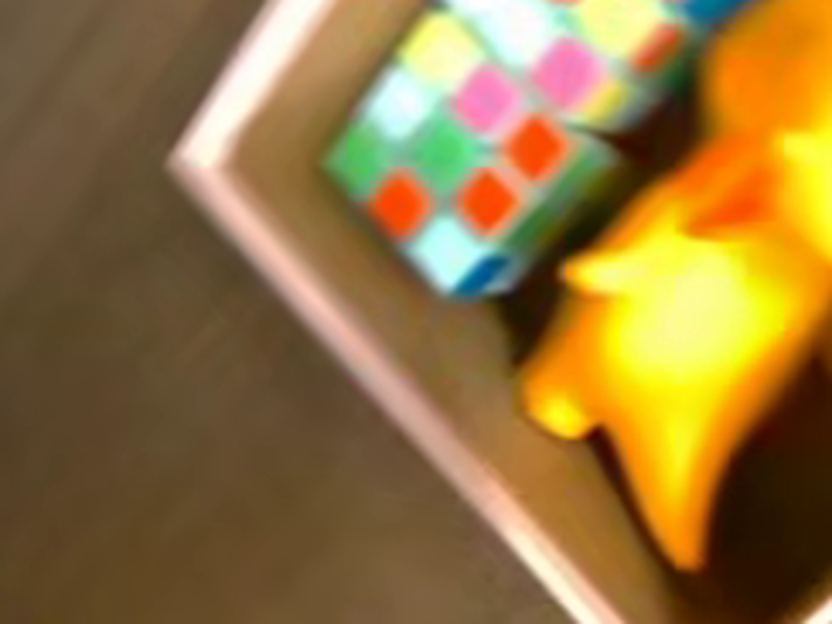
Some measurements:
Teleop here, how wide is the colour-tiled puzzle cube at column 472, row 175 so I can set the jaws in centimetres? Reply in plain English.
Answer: I'd say 6.5cm.
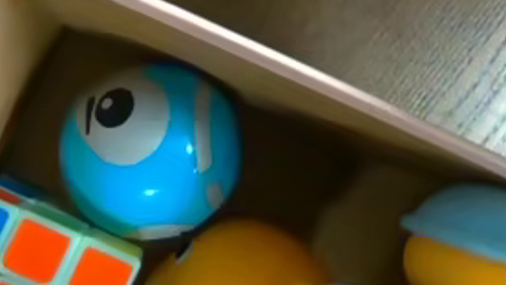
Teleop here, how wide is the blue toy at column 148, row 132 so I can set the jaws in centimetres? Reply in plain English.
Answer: I'd say 5.5cm.
